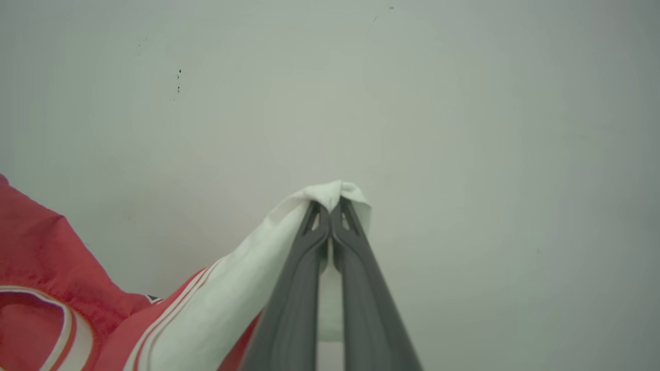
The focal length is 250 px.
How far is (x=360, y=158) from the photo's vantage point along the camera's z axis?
1.151 ft

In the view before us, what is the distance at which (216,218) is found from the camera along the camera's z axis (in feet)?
1.333

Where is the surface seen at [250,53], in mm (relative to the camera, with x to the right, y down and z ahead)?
(-114, -190, 365)

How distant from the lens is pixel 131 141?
1.387 feet

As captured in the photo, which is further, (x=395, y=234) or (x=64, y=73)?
(x=64, y=73)

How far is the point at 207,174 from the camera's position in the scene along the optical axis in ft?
1.313

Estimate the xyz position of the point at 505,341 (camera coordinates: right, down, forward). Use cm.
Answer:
(25.0, 22.3, 34.1)

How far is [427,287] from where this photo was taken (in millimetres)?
353

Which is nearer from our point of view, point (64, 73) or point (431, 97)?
point (431, 97)

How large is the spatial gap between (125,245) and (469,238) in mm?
578

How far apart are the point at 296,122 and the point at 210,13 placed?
21.3cm

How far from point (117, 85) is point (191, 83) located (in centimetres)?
15.0

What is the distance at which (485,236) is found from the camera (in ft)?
1.078

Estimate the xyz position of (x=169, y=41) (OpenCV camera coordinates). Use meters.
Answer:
(-0.251, -0.224, 0.388)

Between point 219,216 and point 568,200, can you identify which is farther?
point 219,216

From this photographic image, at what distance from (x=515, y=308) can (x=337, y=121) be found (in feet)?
1.164

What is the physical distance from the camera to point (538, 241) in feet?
1.039

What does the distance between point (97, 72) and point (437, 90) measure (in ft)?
1.835

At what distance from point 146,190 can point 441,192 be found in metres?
0.474

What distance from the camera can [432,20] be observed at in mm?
339

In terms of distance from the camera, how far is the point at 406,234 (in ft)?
1.146
